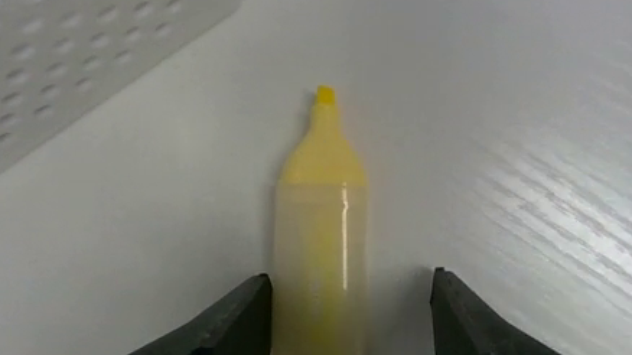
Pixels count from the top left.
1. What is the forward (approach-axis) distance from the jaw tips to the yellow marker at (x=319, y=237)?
0.007 m
